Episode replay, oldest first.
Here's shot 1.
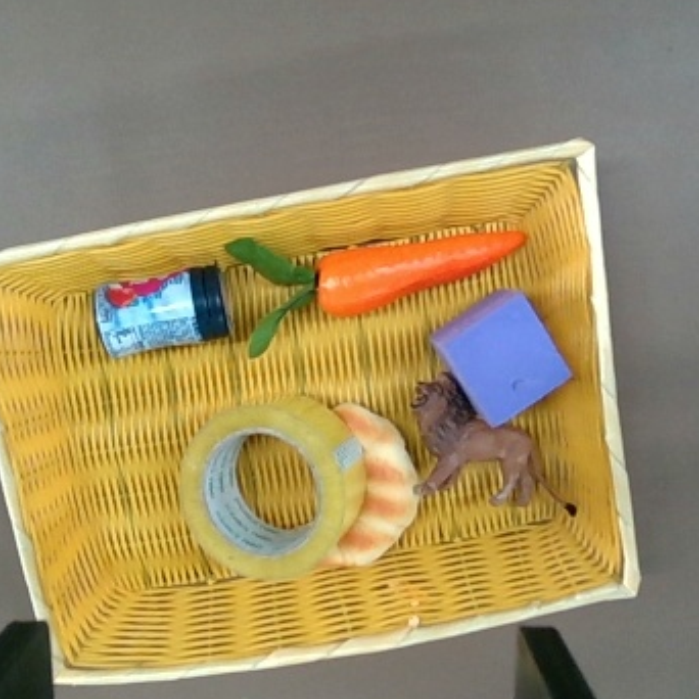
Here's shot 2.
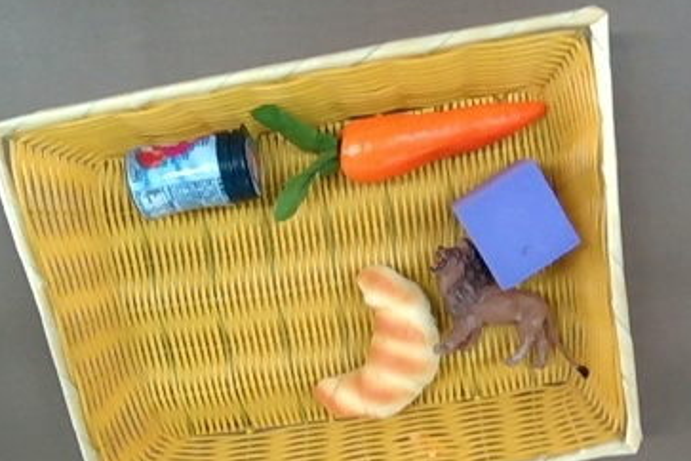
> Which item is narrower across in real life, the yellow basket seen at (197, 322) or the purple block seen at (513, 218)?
purple block
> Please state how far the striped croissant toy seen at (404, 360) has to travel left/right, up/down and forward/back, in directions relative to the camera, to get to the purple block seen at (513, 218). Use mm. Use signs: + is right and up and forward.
+70, +94, -49
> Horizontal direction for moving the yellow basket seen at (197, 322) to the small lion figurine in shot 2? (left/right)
right
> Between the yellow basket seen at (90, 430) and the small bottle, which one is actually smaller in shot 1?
small bottle
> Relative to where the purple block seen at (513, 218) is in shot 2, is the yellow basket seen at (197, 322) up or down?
down
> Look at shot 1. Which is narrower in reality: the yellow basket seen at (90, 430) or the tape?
tape
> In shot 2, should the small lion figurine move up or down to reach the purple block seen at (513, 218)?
up
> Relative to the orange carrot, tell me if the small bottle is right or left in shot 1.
left
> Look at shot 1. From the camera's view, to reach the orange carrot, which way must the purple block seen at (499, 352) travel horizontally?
left
